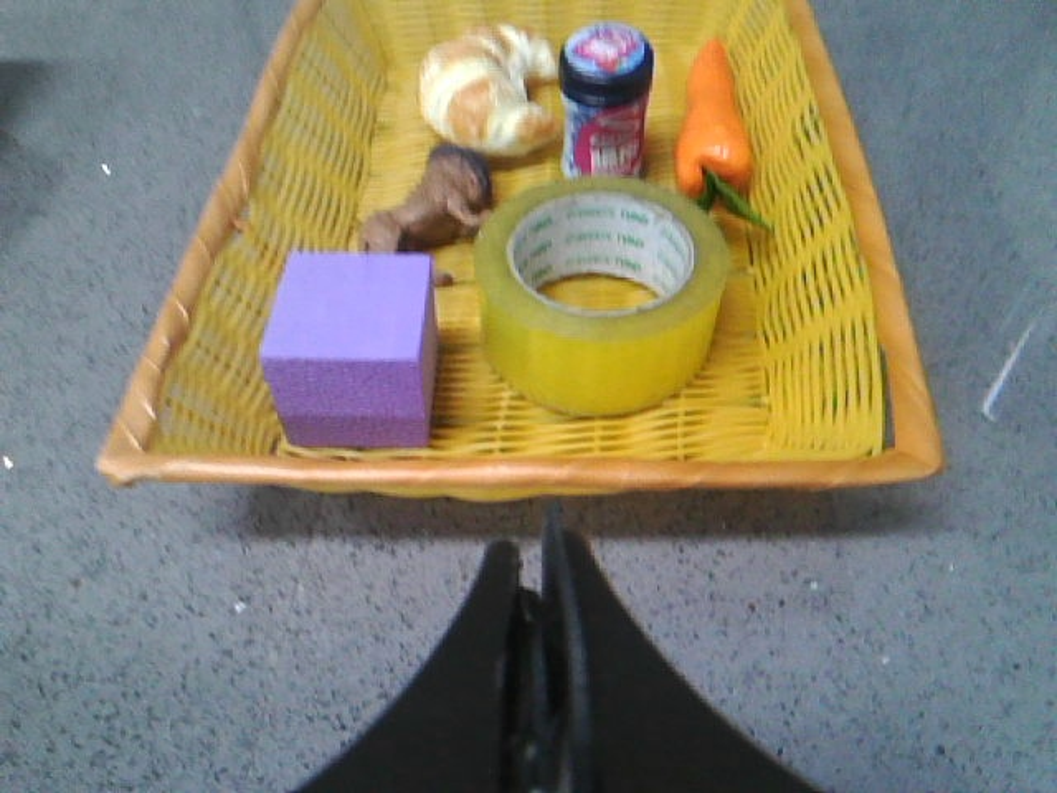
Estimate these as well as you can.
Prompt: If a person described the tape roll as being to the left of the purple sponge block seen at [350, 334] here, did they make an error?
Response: yes

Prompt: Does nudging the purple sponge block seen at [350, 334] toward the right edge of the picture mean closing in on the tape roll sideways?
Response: yes

